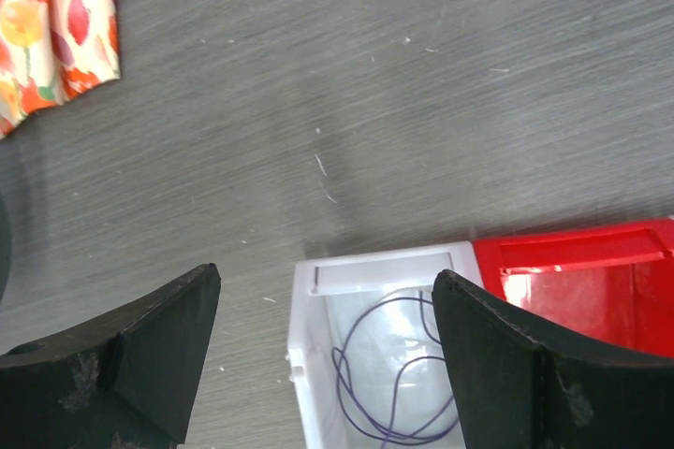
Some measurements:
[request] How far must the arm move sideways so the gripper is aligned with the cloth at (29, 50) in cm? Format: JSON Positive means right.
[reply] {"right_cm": -20.3}
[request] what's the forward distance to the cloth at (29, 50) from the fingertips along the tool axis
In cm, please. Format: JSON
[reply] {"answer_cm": 18.8}
